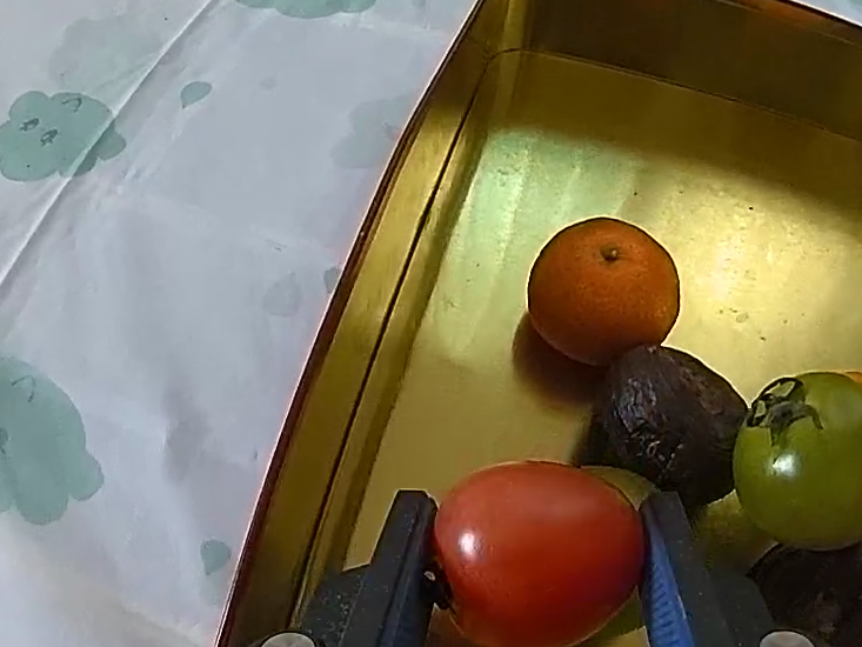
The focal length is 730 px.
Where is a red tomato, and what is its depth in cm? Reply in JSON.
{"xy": [540, 549], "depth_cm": 10.3}
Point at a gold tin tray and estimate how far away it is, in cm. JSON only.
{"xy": [834, 194], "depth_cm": 24.0}
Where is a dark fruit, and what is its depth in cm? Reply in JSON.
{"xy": [847, 598], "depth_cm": 13.5}
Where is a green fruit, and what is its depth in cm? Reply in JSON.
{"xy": [814, 449], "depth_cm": 12.9}
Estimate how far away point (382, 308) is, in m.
0.172
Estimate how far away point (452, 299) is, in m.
0.195
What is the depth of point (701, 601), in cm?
8.7
